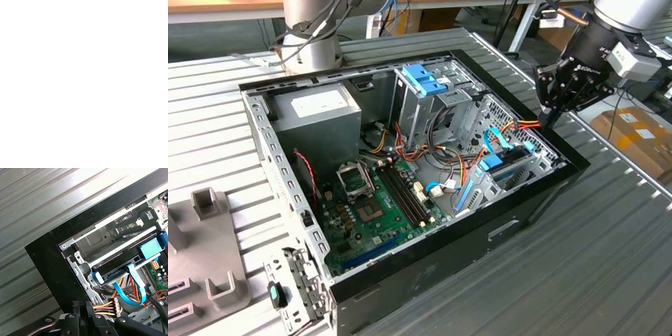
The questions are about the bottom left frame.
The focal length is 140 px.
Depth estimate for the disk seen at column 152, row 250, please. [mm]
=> The disk seen at column 152, row 250 sits about 193 millimetres away.
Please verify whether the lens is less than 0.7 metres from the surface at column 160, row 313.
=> yes
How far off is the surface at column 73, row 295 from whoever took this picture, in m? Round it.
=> About 0.17 metres from the camera.
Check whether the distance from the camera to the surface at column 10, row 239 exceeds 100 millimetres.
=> yes
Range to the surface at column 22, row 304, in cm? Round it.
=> Estimated at 33 centimetres.
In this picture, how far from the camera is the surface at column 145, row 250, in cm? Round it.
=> Maybe 19 centimetres.
